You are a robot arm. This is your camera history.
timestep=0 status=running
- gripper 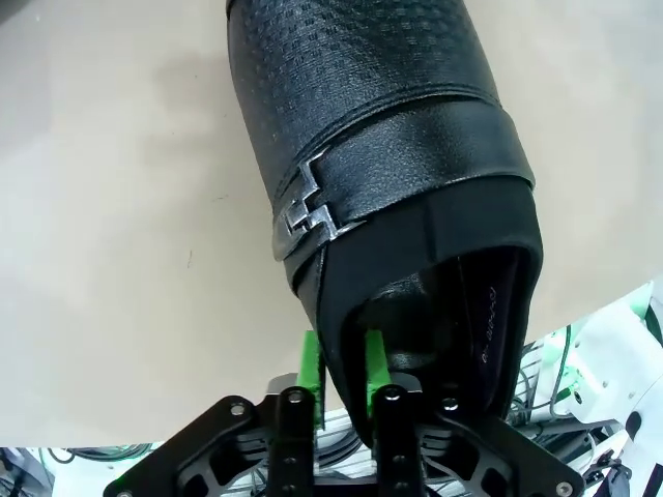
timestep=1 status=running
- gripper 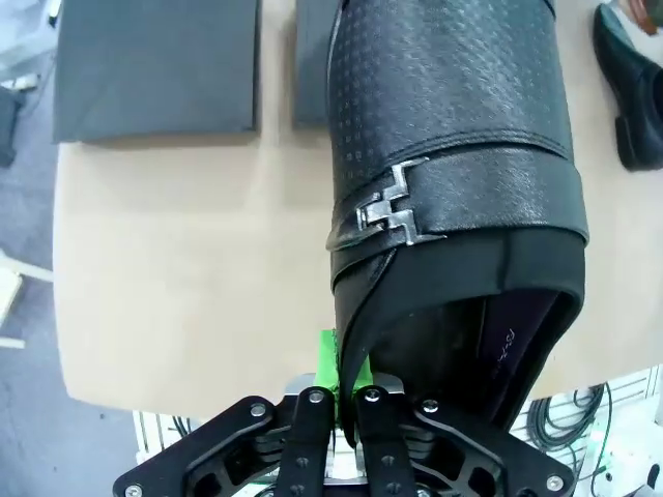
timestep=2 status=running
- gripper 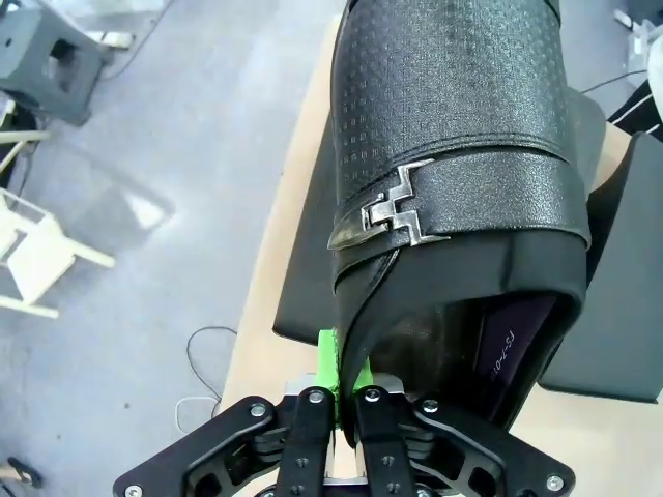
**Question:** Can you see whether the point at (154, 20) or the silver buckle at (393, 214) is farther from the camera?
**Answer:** point at (154, 20)

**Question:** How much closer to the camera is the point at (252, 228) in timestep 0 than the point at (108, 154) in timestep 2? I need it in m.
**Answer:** 0.916

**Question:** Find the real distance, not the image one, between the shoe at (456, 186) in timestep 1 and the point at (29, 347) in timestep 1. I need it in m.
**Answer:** 1.648

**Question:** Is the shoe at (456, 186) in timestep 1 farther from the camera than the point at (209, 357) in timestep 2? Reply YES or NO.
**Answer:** NO

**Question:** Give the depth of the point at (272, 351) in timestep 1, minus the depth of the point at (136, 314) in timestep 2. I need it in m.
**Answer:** -0.776

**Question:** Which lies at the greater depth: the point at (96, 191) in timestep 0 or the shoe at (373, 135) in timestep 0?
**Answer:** point at (96, 191) in timestep 0

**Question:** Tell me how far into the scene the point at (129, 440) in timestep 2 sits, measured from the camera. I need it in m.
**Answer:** 1.179

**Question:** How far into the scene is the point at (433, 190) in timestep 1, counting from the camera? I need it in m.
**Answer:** 0.089

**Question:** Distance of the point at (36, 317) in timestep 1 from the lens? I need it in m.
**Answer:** 1.094

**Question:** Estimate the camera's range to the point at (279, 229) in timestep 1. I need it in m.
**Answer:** 0.367

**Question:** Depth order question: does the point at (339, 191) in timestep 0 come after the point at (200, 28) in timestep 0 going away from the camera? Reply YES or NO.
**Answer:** NO

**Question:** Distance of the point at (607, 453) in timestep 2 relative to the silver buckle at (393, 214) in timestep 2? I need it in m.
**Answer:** 0.528

